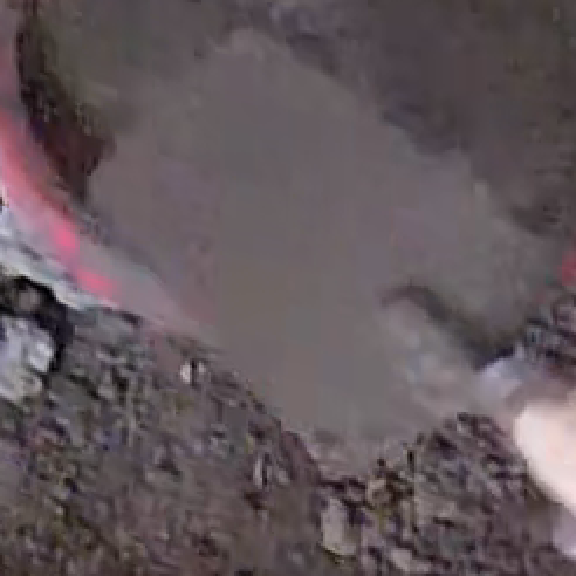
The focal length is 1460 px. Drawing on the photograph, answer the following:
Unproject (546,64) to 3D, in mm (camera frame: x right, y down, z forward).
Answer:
(119, -102, 671)

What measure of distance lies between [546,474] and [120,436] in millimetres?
267

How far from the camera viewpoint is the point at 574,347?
62.0cm

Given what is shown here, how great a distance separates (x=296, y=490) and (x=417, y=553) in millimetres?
55

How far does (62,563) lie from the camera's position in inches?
22.86

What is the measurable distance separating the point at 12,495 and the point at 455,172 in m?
0.237

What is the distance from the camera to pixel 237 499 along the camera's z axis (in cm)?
58.4

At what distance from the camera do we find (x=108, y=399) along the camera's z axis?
24.17 inches

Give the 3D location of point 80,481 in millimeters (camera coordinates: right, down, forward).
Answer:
(-86, 80, 600)

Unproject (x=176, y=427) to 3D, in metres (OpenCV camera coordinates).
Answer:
(-0.046, 0.058, 0.603)

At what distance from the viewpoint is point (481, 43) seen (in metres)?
0.663

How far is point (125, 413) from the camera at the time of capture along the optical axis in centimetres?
61.1

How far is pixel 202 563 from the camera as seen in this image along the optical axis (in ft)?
1.885

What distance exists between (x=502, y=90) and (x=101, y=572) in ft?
0.911

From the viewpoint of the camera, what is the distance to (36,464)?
605mm

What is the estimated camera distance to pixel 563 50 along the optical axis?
2.212ft

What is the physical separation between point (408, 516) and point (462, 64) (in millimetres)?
211
